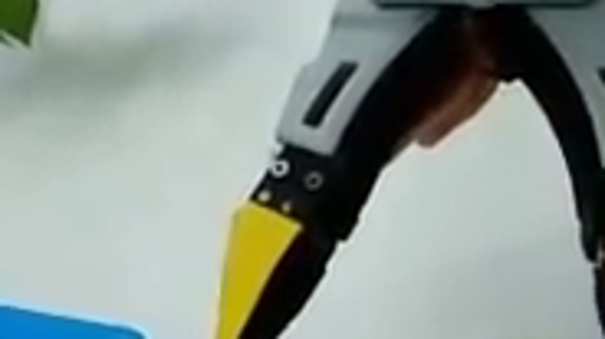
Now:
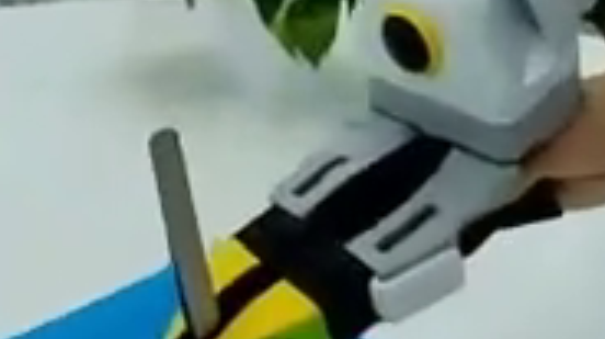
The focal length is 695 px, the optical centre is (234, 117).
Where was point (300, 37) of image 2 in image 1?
[2, 19]
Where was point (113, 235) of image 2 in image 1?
out of view
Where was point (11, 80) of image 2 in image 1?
out of view
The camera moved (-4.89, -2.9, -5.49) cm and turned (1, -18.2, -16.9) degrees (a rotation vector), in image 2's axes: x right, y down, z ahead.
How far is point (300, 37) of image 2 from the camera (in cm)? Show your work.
Match in image 1: (2, 19)
Lens distortion: too large to triangulate
Estimated depth: about 70.9 cm
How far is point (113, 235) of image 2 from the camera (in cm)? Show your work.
Match in image 1: out of view, so can't triangulate
Estimated depth: about 45.6 cm
